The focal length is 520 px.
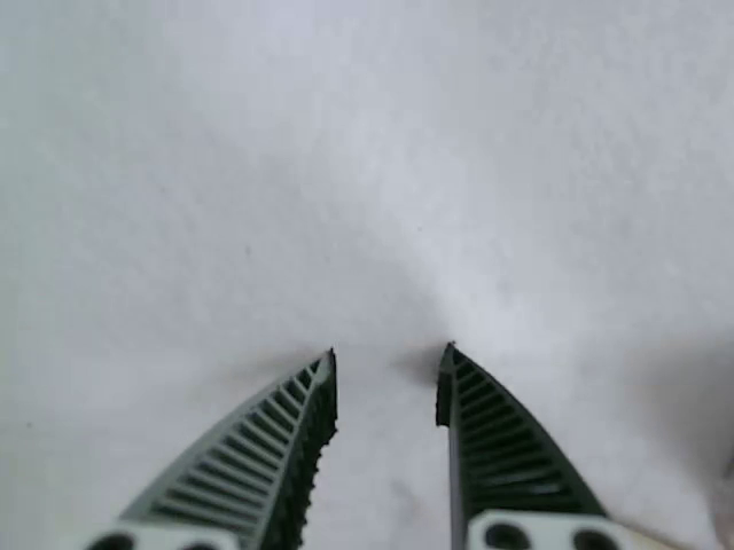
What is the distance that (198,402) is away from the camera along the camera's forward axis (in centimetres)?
13.0

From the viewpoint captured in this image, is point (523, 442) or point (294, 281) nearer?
point (523, 442)

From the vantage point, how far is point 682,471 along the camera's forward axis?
132 mm

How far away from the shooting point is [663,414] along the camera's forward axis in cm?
13.0

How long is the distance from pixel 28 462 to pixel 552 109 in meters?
0.158

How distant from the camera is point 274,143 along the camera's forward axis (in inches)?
4.76

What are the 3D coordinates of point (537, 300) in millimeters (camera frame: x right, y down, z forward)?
(41, 6, 126)

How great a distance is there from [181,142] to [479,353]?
87 mm

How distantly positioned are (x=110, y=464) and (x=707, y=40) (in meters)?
0.177

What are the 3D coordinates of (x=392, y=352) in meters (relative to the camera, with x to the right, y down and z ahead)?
(0.006, 0.019, 0.128)

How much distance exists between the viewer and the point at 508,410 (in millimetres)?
96

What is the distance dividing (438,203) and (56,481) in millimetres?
122

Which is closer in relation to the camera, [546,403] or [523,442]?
[523,442]

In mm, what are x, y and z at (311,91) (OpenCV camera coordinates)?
(-13, -43, 119)

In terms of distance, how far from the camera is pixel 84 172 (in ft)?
0.401

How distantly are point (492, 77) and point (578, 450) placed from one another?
9.4 centimetres

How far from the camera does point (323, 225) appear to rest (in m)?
0.124

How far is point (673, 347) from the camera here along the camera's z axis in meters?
0.127

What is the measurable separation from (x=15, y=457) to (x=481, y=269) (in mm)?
130

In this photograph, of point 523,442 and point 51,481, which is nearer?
point 523,442

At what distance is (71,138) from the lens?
121 mm
